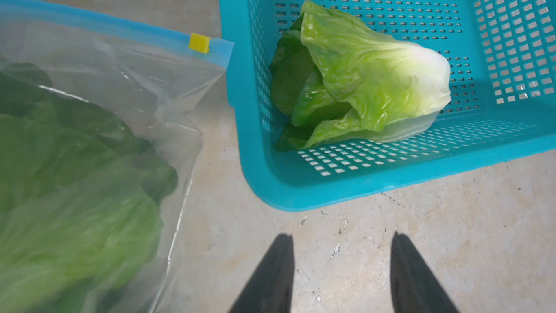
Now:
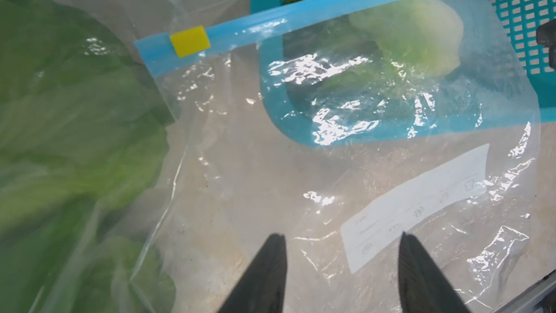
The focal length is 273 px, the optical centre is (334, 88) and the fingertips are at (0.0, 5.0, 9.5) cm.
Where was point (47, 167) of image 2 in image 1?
[50, 257]
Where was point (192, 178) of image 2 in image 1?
[194, 242]
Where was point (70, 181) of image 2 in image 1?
[72, 267]
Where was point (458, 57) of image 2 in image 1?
[447, 93]
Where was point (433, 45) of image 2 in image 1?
[415, 90]
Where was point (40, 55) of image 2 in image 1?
[40, 159]
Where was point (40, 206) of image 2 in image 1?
[45, 294]
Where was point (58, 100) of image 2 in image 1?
[58, 198]
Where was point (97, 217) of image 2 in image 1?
[94, 300]
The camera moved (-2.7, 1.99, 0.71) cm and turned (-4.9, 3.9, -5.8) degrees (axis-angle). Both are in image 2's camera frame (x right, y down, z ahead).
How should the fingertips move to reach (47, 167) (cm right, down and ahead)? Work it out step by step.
In image 1: (50, 257)
Lens distortion: small, but non-square pixels can throw off triangulation
Depth: about 12.4 cm
Right of the camera: about -13.1 cm
Down from the camera: about 3.3 cm
Offset = (right, down, depth) - fingertips = (-13.1, 3.3, 12.4) - (0.0, 5.0, 9.5) = (-13.1, -1.7, 2.9) cm
Is that point where the fingertips would close? no
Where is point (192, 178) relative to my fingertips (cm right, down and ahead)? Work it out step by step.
In image 1: (194, 242)
Lens distortion: small
Without the rotation = (194, 242) rotated by (4.9, -3.9, 5.8) degrees = (162, 202)
Parallax in x = 162 - 192 = -30 px
Pixels from centre = 162 - 334 = -172 px
Depth = (focal length * move right - pixels from centre * move ahead) / parallax = (273 * (-2.7) - (-172) * 0.71) / (-30) = (-737.1 - (-122.12)) / (-30) = -614.98 / (-30) = 20.5 cm
Right of the camera: about -10.7 cm
Down from the camera: about 6.3 cm
Offset = (right, down, depth) - fingertips = (-10.7, 6.3, 20.5) - (0.0, 5.0, 9.5) = (-10.7, 1.3, 11.0) cm
Is that point where the fingertips would close? no
